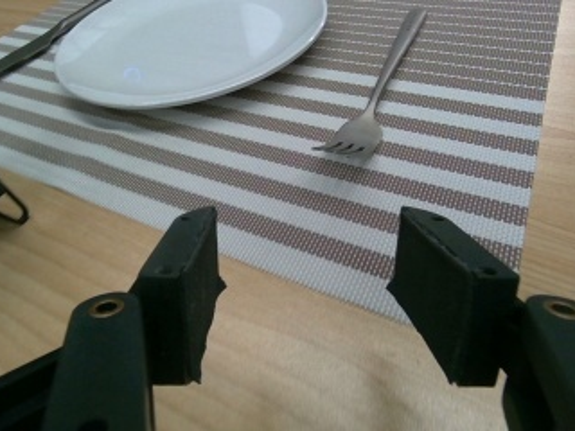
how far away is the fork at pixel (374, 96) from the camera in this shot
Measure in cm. Maybe 22.0 centimeters.
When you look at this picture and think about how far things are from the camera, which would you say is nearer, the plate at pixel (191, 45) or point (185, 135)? Point (185, 135), I think.
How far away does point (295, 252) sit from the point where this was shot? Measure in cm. Roughly 17.0 centimeters.
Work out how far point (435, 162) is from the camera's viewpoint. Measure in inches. 7.6 inches from the camera.
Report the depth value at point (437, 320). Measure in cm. About 8.4 centimeters from the camera.
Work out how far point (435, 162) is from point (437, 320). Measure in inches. Straight line: 5.0 inches.
